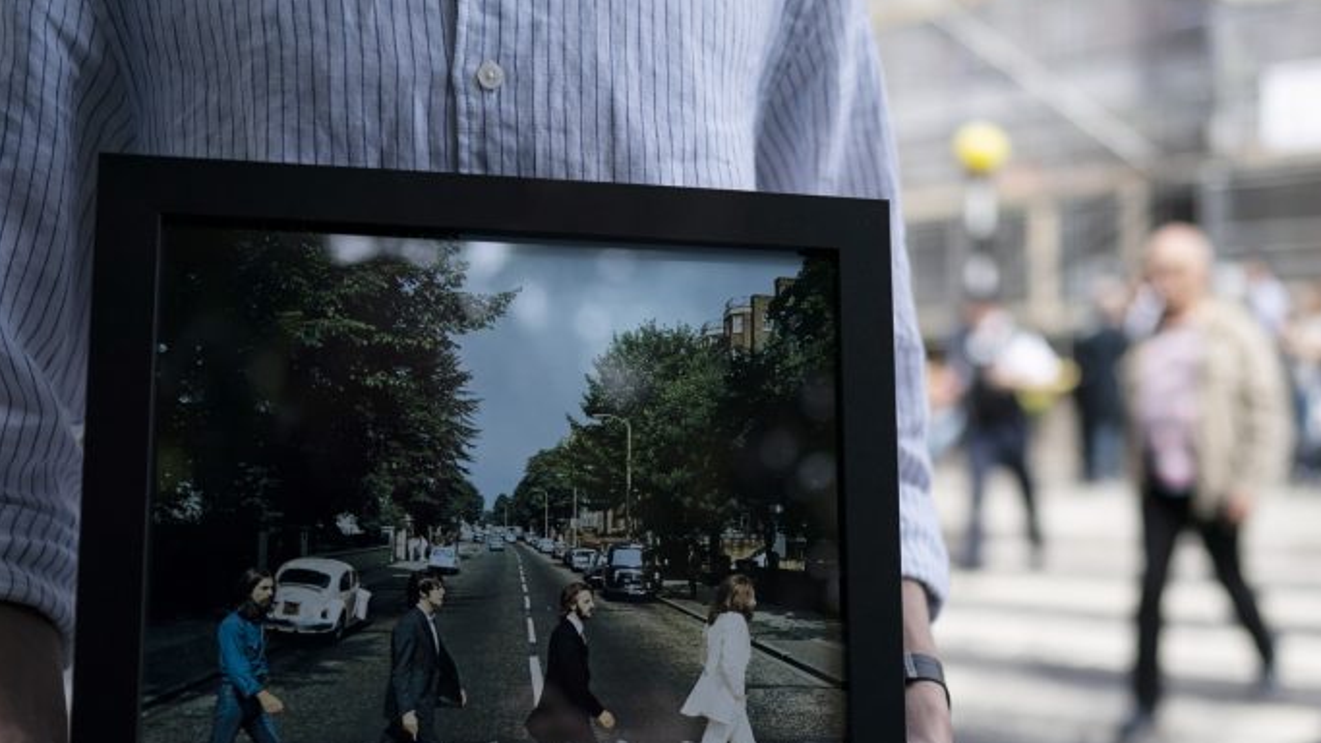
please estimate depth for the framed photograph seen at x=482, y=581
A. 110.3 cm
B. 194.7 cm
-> A
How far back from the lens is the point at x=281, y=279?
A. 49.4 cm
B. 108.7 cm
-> B
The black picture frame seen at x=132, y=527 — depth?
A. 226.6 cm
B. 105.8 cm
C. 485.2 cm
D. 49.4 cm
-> B
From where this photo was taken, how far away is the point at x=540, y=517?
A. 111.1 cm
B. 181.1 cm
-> A
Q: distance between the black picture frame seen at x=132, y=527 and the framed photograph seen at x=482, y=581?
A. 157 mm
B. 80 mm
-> A
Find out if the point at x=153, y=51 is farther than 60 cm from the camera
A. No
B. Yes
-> B
